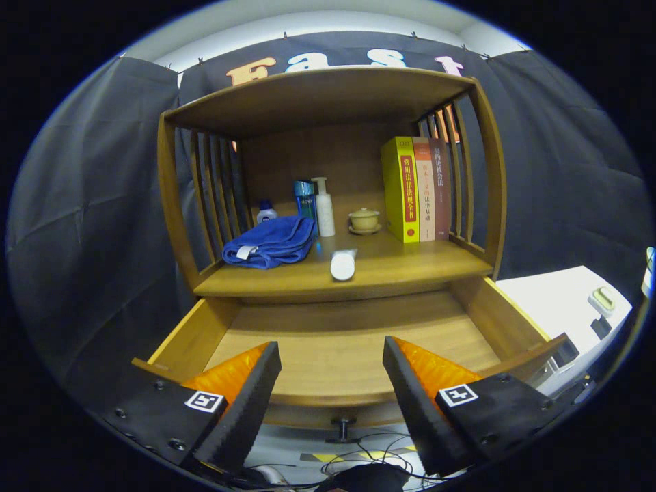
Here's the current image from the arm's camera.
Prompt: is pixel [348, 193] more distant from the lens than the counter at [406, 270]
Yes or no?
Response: yes

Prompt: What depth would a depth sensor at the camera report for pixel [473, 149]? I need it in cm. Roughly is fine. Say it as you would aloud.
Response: seventy-two centimetres

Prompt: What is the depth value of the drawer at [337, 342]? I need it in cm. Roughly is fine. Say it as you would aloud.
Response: thirty-five centimetres

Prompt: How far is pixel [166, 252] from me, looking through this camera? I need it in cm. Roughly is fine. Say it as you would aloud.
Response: eighty-two centimetres

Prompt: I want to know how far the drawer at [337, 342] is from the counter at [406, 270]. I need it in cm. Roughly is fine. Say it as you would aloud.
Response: nineteen centimetres

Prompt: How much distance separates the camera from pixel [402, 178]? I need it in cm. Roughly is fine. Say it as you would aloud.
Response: forty-seven centimetres

